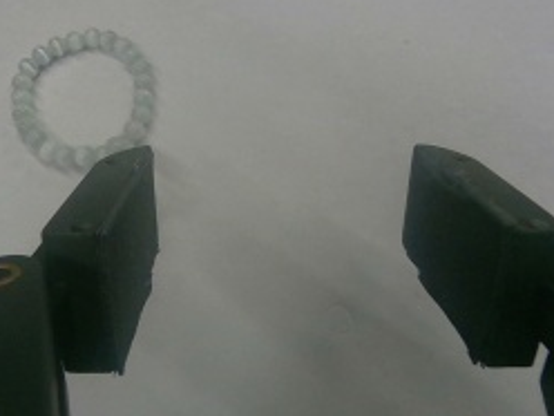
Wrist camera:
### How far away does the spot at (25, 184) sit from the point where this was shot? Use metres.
Close to 0.130 m.

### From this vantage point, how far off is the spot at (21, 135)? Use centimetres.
13.6 cm, roughly.

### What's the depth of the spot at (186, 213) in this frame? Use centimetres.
The depth is 12.9 cm.

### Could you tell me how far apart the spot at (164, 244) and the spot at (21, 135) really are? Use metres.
My estimate is 0.056 m.

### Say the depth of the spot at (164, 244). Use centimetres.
I'd say 12.5 cm.

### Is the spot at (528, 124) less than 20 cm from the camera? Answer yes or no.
Yes.

